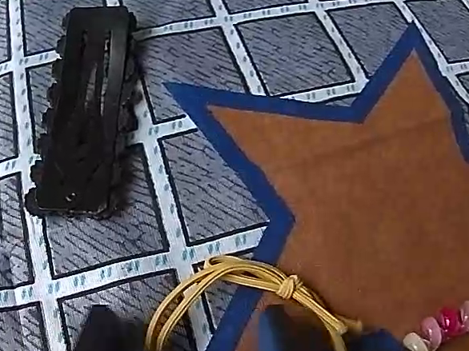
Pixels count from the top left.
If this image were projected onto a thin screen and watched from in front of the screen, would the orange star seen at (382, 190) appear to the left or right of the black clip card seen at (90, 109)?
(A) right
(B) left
(A) right
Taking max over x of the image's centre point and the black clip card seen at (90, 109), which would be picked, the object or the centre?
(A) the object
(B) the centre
(B) the centre
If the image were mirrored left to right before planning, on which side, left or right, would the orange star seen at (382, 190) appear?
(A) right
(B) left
(B) left
